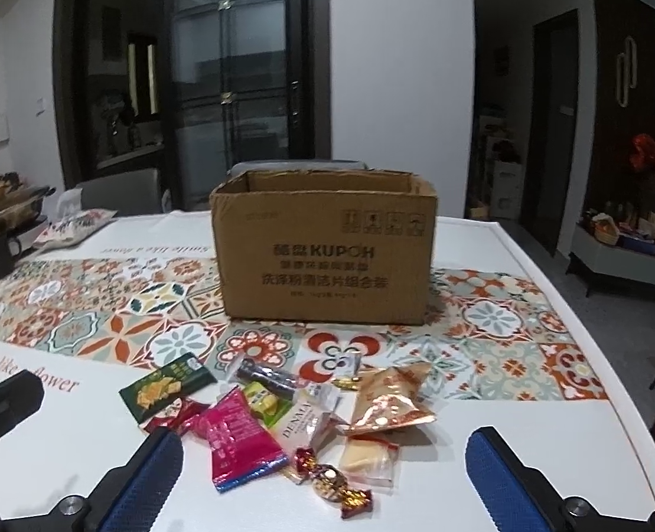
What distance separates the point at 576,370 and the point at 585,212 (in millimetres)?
2389

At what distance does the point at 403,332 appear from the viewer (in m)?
0.396

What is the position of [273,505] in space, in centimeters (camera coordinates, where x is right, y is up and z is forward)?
(-3.7, -16.1, 20.7)

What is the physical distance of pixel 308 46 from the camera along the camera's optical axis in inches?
55.97

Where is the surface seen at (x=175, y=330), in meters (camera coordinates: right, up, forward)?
(-0.181, -0.073, 0.403)

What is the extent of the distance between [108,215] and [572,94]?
3.120 metres

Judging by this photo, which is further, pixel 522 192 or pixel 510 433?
pixel 522 192

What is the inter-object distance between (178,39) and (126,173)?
974mm

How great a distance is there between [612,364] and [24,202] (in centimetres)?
236.9

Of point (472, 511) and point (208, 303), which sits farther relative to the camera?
point (208, 303)

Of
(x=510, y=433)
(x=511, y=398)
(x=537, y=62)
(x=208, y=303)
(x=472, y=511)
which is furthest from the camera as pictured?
(x=537, y=62)

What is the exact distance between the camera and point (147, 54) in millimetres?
3163

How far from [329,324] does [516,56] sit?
13.228 feet

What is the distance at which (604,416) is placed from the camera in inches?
10.17

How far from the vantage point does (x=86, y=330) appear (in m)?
0.405

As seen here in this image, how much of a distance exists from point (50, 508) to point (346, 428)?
25.8 centimetres

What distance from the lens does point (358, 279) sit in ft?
1.259

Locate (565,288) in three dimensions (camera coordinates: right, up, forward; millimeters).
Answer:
(1599, -91, 2076)

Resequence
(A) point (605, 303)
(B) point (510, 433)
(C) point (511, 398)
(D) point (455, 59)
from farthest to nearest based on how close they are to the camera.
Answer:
1. (A) point (605, 303)
2. (D) point (455, 59)
3. (C) point (511, 398)
4. (B) point (510, 433)

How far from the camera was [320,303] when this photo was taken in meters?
0.401

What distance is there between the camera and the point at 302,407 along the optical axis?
10.14 inches

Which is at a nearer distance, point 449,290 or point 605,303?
point 449,290

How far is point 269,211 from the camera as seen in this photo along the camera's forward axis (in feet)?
1.179
